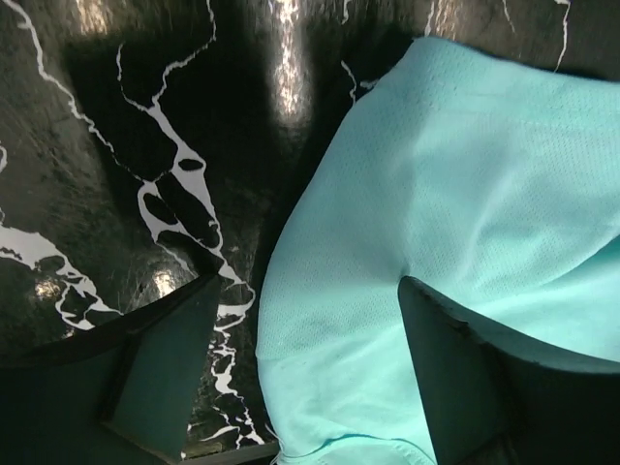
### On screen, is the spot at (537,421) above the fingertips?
no

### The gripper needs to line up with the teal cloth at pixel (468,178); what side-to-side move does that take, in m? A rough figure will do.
right 0.06 m

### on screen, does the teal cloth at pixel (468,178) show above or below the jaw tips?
above

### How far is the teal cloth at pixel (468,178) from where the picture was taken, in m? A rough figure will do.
~0.13 m

